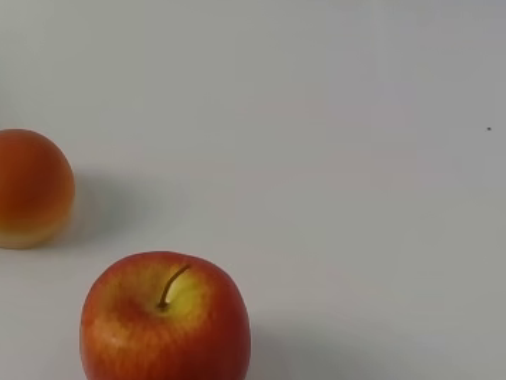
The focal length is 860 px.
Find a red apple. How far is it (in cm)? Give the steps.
Location: (165, 318)
Edge pixels: (81, 341), (250, 341)
Size in pixels = 250 - 81 = 169 px
Actual size ≈ 7.4 cm
Depth = focal length × actual size / size in pixels = 860 × 7.4 / 169 = 37.7 cm
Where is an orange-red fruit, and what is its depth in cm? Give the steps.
Location: (13, 177)
Edge pixels: (15, 129), (15, 247)
Size in pixels = 247 - 129 = 118 px
Actual size ≈ 6.4 cm
Depth = focal length × actual size / size in pixels = 860 × 6.4 / 118 = 46.6 cm
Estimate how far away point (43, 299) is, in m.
0.460
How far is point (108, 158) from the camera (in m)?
0.535
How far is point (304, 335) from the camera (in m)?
0.445
